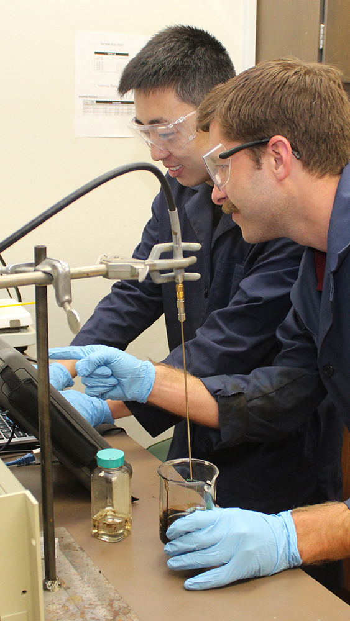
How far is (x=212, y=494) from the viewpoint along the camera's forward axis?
888mm

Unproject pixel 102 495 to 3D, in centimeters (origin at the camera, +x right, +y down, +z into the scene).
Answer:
(-13, 32, 93)

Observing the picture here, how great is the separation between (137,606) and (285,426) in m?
0.67

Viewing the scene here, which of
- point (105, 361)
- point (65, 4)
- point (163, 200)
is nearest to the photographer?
point (105, 361)

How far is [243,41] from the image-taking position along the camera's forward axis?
2484mm

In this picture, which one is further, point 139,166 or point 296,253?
point 296,253

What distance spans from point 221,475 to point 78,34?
6.04 feet

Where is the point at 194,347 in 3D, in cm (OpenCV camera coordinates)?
(5, 10, 144)

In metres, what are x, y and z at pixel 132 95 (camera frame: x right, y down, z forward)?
(-0.18, -0.93, 2.32)

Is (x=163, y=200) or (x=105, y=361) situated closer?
(x=105, y=361)

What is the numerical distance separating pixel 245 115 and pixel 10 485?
910 millimetres

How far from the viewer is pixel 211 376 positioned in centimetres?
139

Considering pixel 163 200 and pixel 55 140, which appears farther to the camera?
pixel 55 140

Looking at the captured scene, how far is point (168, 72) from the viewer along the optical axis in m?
1.51

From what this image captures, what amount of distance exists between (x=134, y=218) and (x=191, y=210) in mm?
822

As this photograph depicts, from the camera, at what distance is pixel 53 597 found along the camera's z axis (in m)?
0.75

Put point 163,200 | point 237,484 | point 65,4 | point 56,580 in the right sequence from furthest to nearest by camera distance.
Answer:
point 65,4 → point 163,200 → point 237,484 → point 56,580

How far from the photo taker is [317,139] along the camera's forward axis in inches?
45.9

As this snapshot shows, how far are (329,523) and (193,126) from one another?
3.55 ft

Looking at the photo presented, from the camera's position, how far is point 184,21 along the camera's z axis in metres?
2.39

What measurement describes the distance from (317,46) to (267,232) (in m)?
1.18

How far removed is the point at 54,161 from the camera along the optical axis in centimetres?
229

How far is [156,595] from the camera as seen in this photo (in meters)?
0.77
